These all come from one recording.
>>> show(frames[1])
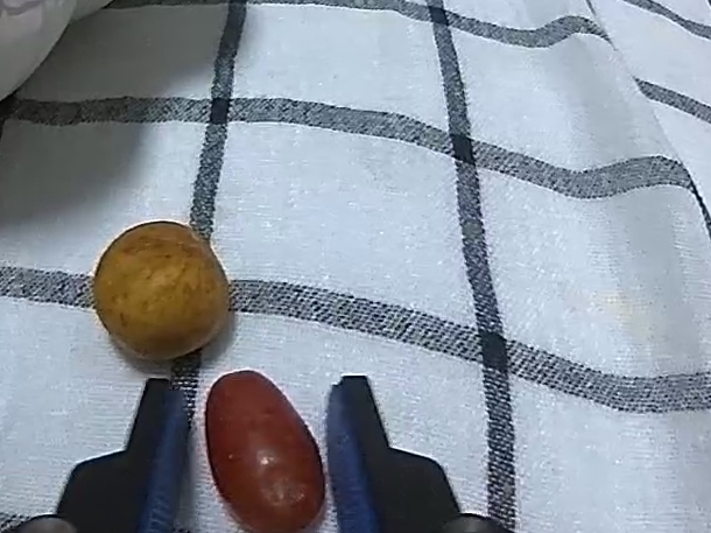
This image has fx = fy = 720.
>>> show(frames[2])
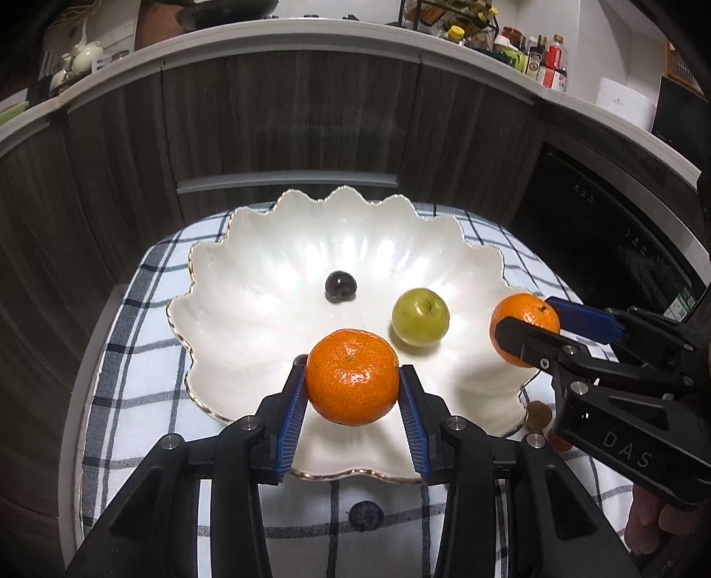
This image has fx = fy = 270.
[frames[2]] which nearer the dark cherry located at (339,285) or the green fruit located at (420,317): The green fruit.
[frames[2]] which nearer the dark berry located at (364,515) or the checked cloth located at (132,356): The dark berry.
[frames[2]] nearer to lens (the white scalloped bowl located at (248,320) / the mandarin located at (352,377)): The mandarin.
